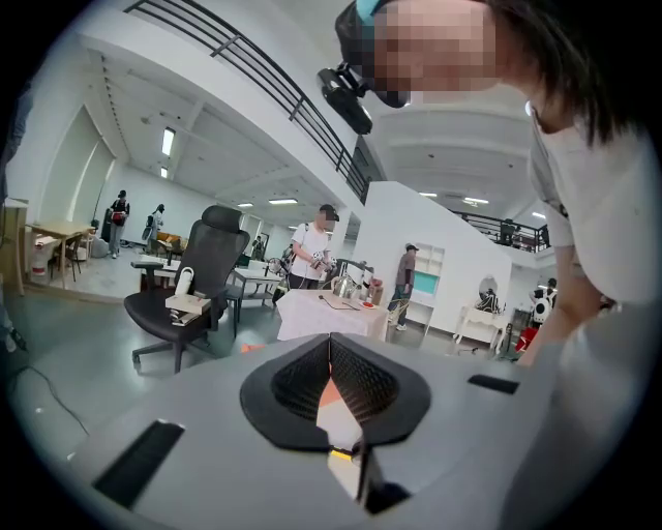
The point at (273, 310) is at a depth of 233 cm.
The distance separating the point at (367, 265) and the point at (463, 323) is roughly 271 cm.
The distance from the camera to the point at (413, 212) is 368 cm.
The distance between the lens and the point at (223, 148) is 230 cm.
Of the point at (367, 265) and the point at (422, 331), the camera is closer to the point at (422, 331).
